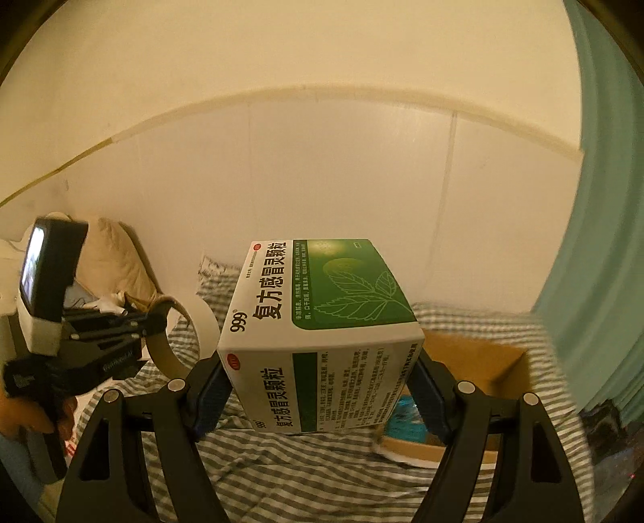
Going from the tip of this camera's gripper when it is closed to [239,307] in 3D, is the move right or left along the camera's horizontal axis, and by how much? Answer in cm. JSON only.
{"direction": "left", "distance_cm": 3.3}

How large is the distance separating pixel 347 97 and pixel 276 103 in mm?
129

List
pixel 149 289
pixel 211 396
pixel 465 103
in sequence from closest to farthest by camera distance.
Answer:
pixel 211 396, pixel 465 103, pixel 149 289

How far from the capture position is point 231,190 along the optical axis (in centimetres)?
49.3

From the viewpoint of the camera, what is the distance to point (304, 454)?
0.873 feet

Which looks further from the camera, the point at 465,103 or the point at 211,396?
the point at 465,103

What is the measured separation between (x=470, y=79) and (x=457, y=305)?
18.34 inches

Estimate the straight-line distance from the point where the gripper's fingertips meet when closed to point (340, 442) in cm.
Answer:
27.9

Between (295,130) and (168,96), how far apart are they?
1.148ft

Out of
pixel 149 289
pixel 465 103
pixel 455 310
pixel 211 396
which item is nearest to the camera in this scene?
pixel 211 396

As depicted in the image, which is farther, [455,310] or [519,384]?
[455,310]

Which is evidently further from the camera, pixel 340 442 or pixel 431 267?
pixel 431 267

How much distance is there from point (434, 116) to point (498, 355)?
1.316 feet

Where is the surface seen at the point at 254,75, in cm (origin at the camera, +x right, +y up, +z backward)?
(-12.8, 36.4, -35.1)

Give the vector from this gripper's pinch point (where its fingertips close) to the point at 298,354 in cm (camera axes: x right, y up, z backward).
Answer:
(-0.9, 0.9, 5.2)

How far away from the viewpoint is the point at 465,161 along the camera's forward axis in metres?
0.35

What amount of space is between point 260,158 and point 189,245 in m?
0.34

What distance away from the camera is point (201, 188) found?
0.51 meters

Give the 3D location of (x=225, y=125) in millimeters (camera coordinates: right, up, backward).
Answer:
(-197, 290, -415)

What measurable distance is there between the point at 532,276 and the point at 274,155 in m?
0.60

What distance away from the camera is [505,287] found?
17.36 inches

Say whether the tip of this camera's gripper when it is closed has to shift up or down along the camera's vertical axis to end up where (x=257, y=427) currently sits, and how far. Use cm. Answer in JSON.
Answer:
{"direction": "down", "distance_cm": 4.4}

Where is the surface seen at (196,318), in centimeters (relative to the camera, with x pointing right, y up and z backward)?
(-9.6, -3.8, -16.8)

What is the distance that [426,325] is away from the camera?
43.6 centimetres

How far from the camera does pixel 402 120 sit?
34.4cm

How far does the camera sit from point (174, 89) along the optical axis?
0.38 m

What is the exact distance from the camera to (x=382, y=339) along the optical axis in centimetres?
7.9
